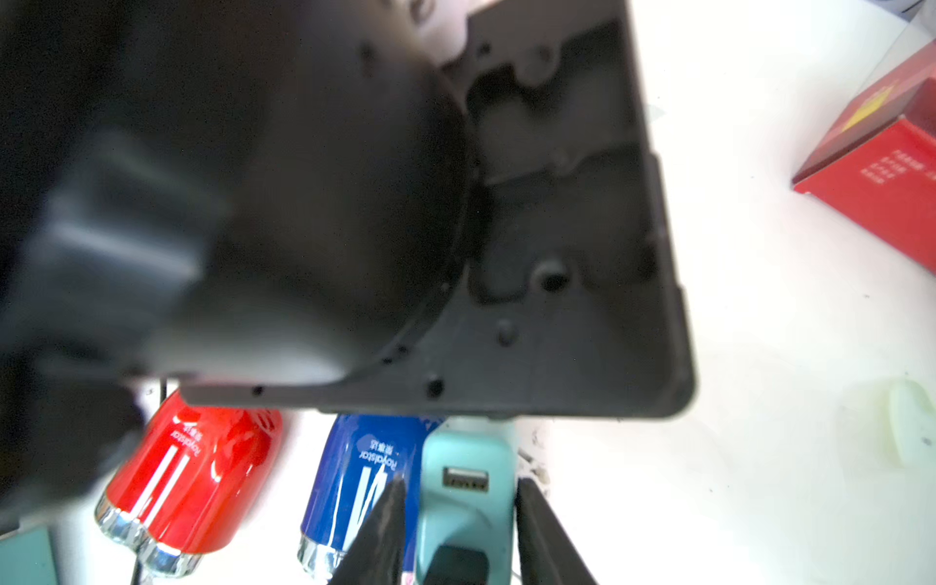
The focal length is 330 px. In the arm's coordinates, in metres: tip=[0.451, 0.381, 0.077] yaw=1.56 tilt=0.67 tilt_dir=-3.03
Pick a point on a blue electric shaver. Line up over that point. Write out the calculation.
Blue electric shaver: at (361, 471)
Where the gripper would land: (461, 493)
Error right in the image ≈ -0.041 m
Error up in the image ≈ -0.003 m
Image right, in the arm's axes = (cos(yaw), sin(yaw)) = (cos(1.56), sin(1.56)) = (0.011, 1.000)
Image up, in the arm's axes = (-sin(yaw), cos(yaw)) = (-1.000, 0.011)
Move = error right × image right + error up × image up = -0.041 × (0.011, 1.000) + (-0.003) × (-1.000, 0.011) = (0.003, -0.041) m
Goal = tip + move = (0.451, 0.381) + (0.003, -0.041) = (0.454, 0.340) m
Distance to move = √(0.003² + (-0.041)²) = 0.041 m
Already lined up (within 0.02 m)? 0.041 ≥ 0.02, so no
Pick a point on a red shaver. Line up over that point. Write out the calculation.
Red shaver: at (193, 476)
Where the gripper would land: (461, 493)
Error right in the image ≈ -0.112 m
Error up in the image ≈ -0.007 m (measured in the arm's xy plane; from this camera angle, the point appears above the landing spot)
Image right, in the arm's axes = (cos(yaw), sin(yaw)) = (cos(1.56), sin(1.56)) = (0.011, 1.000)
Image up, in the arm's axes = (-sin(yaw), cos(yaw)) = (-1.000, 0.011)
Move = error right × image right + error up × image up = -0.112 × (0.011, 1.000) + (-0.007) × (-1.000, 0.011) = (0.006, -0.112) m
Goal = tip + move = (0.451, 0.381) + (0.006, -0.112) = (0.457, 0.269) m
Distance to move = √(0.006² + (-0.112)²) = 0.112 m
Already lined up (within 0.02 m)? 0.112 ≥ 0.02, so no
